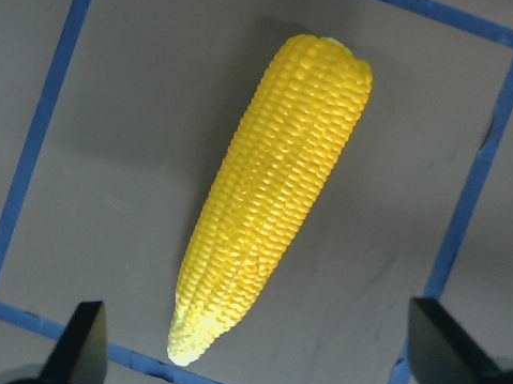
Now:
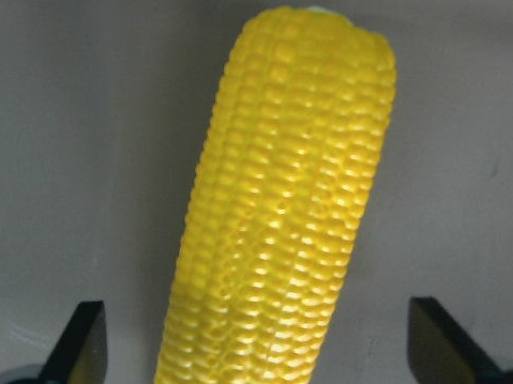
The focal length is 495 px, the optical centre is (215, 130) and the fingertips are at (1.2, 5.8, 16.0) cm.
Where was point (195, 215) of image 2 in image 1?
[235, 146]
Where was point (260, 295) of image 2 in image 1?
[263, 195]
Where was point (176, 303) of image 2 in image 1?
[214, 193]
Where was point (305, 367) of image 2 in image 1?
[280, 245]
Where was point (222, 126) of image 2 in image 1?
[261, 97]
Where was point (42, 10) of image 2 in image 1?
[163, 3]
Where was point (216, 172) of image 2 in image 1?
[252, 123]
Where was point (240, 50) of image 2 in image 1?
[281, 55]
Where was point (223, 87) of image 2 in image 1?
[266, 74]
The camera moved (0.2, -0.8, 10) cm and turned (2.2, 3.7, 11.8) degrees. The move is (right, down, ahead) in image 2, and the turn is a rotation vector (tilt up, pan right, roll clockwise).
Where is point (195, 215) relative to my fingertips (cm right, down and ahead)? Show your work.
Match in image 1: (235, 146)
Lens distortion: small
Corrected for the turn = (235, 146) rotated by (-2.2, -3.7, -11.8) degrees = (208, 164)
Disparity in y = 164 - 215 = -51 px
Pixels from centre = 164 - 130 = 34 px
Depth = (focal length * move down - pixels from centre * move ahead) / disparity = (495 * (-0.8) - 34 * 10) / (-51) = (-396 - 340) / (-51) = -736 / (-51) = 14.4 cm
Right of the camera = (x - centre x) * depth / focal length = (195 - 215) * 14.4 / 495 = -0.6 cm
Down from the camera = (y - centre y) * depth / focal length = (215 - 130) * 14.4 / 495 = 2.5 cm
Offset = (right, down, depth) - fingertips = (-0.6, 2.5, 14.4) - (1.2, 5.8, 16.0) = (-1.8, -3.3, -1.6) cm
If I closed now, would that point be between the fingertips? no
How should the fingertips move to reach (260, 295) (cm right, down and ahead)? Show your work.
Match in image 1: (263, 195)
Lens distortion: small
Corrected for the turn = (263, 195) rotated by (-2.2, -3.7, -11.8) degrees = (245, 206)
Disparity in y = 206 - 295 = -89 px
Pixels from centre = 206 - 130 = 76 px
Depth = (focal length * move down - pixels from centre * move ahead) / disparity = (495 * (-0.8) - 76 * 10) / (-89) = (-396 - 760) / (-89) = -1156 / (-89) = 13.0 cm
Right of the camera = (x - centre x) * depth / focal length = (260 - 215) * 13.0 / 495 = 1.2 cm
Down from the camera = (y - centre y) * depth / focal length = (295 - 130) * 13.0 / 495 = 4.3 cm
Offset = (right, down, depth) - fingertips = (1.2, 4.3, 13.0) - (1.2, 5.8, 16.0) = (0.0, -1.5, -3.0) cm
If I closed now, would that point be between the fingertips? no
